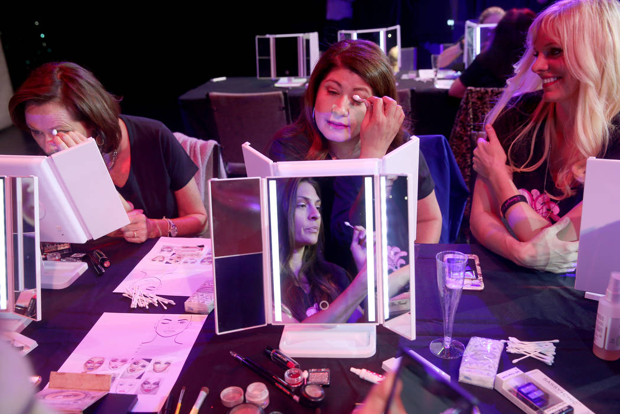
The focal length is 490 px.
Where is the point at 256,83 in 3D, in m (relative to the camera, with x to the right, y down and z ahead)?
(-0.55, -1.26, 5.05)

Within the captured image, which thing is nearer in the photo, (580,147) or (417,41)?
(580,147)

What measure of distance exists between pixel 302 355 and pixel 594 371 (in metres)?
0.63

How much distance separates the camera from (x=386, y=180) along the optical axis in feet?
3.59

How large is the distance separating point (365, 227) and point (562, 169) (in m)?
0.98

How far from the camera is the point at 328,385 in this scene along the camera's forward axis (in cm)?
103

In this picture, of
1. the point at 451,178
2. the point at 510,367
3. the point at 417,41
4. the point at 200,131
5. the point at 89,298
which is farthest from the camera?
the point at 417,41

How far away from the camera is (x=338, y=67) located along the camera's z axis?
1666 mm

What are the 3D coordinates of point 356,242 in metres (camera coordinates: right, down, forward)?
(0.11, 0.08, 1.13)

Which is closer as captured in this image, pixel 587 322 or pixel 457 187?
pixel 587 322

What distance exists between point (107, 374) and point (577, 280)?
1.18m

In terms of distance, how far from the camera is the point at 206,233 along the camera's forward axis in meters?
2.12

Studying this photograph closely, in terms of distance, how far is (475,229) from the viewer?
173 cm

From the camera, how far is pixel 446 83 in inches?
173

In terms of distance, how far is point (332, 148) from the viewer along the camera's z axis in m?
1.80

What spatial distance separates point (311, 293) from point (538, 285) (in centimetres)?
68

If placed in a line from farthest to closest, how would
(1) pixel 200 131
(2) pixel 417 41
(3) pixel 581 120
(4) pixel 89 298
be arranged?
(2) pixel 417 41 → (1) pixel 200 131 → (3) pixel 581 120 → (4) pixel 89 298

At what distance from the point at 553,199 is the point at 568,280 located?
412mm

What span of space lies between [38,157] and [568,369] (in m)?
1.40

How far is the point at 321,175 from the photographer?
113 cm

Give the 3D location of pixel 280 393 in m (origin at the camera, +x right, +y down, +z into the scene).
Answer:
(-0.06, 0.38, 1.02)

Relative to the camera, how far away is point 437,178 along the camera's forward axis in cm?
208
